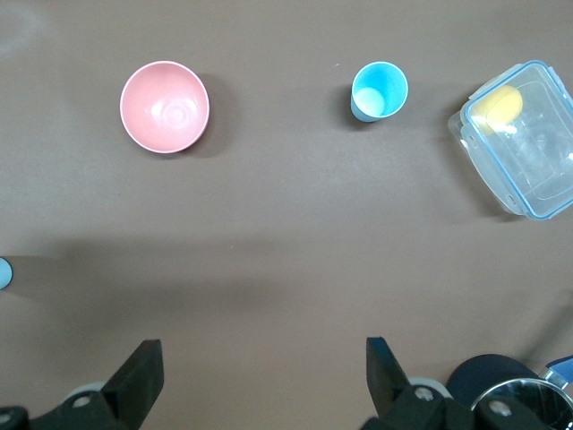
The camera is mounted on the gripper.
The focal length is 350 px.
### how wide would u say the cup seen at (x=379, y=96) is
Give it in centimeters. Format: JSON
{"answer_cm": 8.3}

